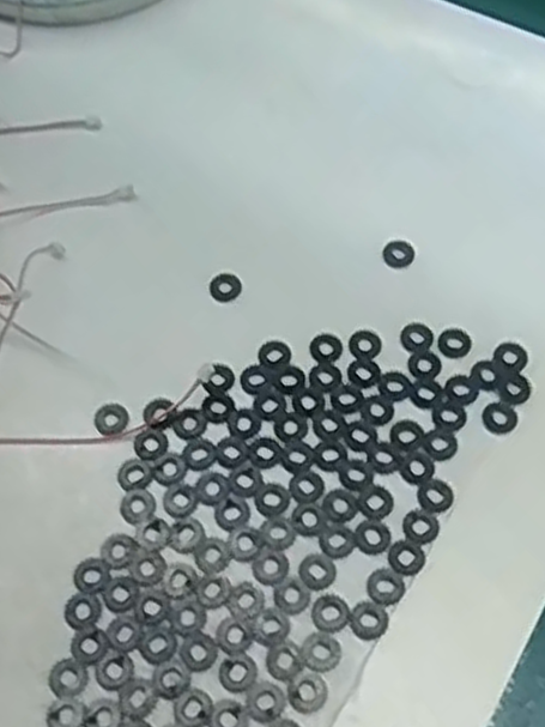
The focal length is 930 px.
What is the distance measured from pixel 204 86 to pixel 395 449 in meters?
0.16

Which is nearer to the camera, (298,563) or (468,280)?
(298,563)

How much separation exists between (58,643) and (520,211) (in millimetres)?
209

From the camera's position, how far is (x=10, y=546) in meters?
0.28

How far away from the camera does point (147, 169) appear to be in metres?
0.34

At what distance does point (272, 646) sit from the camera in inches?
10.22

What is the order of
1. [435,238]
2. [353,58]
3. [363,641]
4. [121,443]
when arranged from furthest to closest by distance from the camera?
[353,58] → [435,238] → [121,443] → [363,641]

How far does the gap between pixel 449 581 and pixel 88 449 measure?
116 mm

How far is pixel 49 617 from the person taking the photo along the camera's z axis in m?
0.27

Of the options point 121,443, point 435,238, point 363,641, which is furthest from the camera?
point 435,238

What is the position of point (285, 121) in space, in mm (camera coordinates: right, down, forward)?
(5, -91, 350)

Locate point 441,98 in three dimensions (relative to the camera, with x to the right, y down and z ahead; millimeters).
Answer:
(64, -100, 351)

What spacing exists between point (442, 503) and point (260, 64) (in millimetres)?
185

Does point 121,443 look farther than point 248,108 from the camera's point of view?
No

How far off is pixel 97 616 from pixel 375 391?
0.357 ft

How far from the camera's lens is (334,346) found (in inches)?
11.95

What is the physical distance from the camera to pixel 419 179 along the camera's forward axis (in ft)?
1.11

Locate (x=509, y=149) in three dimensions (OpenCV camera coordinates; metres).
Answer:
(0.086, -0.078, 0.339)

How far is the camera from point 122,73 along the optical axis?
1.183ft

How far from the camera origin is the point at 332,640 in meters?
0.26

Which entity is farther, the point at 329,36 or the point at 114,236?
the point at 329,36

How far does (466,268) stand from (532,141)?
6.1 cm

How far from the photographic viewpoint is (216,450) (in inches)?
11.34
